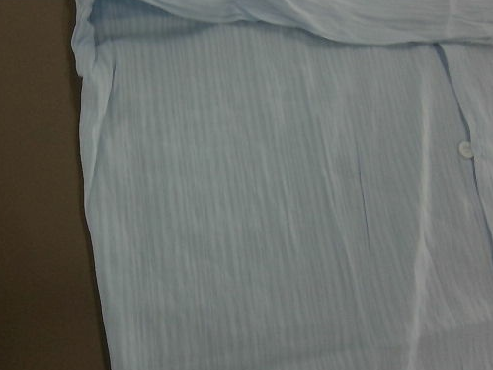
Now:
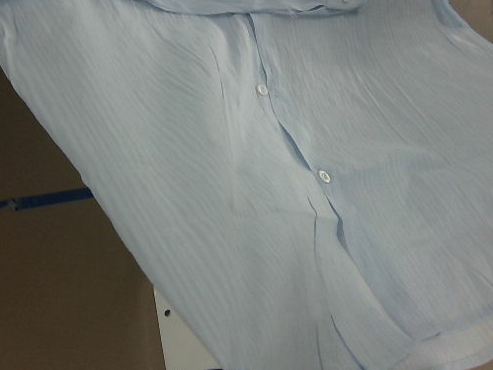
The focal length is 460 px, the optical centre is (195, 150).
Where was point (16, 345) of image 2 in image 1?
out of view
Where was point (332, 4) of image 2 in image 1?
out of view
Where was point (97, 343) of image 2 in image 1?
out of view
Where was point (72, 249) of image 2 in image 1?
out of view
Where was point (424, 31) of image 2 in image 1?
out of view
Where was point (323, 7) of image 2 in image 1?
out of view
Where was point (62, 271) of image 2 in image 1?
out of view
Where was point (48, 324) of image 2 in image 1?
out of view
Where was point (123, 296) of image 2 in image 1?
out of view
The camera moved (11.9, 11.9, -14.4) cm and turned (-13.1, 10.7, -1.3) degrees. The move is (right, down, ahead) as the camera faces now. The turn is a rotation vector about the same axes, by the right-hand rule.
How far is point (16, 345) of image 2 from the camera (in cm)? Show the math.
Match in image 1: out of view, so can't triangulate
Depth ≈ 38.0 cm
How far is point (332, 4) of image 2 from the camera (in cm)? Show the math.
Match in image 1: out of view, so can't triangulate
Depth ≈ 48.1 cm
